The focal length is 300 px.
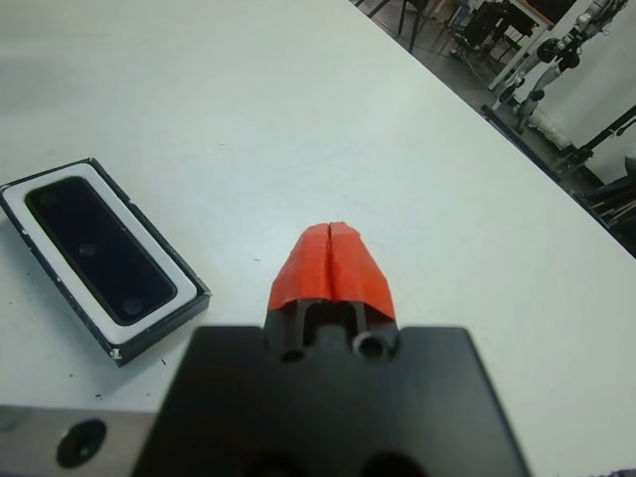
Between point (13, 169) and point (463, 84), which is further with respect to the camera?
point (463, 84)

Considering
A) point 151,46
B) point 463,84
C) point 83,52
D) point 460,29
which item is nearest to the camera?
point 83,52

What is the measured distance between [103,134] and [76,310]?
13.9 cm

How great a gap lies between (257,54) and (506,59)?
14.445 ft

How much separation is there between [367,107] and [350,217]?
189 millimetres

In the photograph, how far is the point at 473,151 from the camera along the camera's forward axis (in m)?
0.41

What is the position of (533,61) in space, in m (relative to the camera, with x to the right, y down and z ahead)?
(1.741, -1.657, 2.465)

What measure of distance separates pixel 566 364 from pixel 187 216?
0.33m

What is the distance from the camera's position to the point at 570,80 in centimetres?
247.2

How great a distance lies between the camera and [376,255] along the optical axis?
0.24 metres

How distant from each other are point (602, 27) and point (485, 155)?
2760 mm

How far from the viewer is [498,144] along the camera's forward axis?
46.2cm

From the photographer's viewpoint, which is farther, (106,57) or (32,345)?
(106,57)

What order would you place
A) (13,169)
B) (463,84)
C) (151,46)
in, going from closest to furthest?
1. (13,169)
2. (151,46)
3. (463,84)

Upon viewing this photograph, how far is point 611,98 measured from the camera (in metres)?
2.30

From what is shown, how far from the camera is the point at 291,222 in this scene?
22.4 cm

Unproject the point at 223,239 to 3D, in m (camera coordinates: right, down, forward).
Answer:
(-0.068, -0.011, 0.194)

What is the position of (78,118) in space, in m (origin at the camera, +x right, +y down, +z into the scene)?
(-0.172, -0.095, 0.201)

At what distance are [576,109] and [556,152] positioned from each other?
364 millimetres

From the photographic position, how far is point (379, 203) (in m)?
0.28

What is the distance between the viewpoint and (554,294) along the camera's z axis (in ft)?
1.00

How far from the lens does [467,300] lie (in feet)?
0.82

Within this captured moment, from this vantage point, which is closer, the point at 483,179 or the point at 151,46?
the point at 151,46
